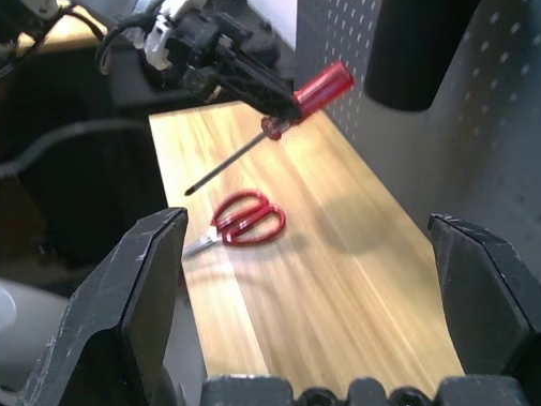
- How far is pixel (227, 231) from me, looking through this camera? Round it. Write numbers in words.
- Twenty inches
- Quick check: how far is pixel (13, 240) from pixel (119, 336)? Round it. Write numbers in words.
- Fifty-six inches
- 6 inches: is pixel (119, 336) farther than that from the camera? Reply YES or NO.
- NO
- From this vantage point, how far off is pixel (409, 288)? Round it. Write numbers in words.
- Eighteen inches
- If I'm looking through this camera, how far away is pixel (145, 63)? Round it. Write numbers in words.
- Forty-four inches
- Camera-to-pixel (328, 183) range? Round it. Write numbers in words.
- Twenty-three inches
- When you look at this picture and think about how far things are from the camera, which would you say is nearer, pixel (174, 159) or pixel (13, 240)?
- Pixel (174, 159)
